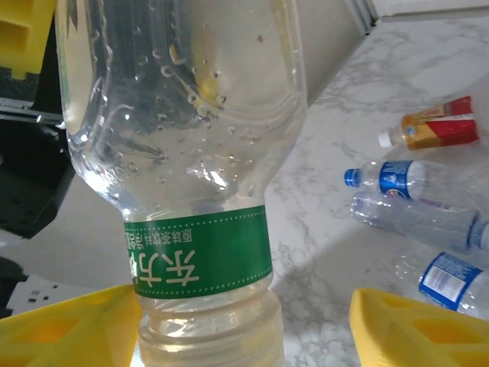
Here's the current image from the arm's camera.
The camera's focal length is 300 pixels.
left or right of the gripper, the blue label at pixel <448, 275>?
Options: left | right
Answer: right
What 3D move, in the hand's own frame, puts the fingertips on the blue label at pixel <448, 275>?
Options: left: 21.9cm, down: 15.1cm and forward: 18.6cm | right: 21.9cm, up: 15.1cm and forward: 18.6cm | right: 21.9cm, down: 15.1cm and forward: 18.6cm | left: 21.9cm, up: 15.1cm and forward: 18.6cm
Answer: right: 21.9cm, down: 15.1cm and forward: 18.6cm
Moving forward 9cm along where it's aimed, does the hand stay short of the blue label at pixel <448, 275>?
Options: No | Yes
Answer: Yes
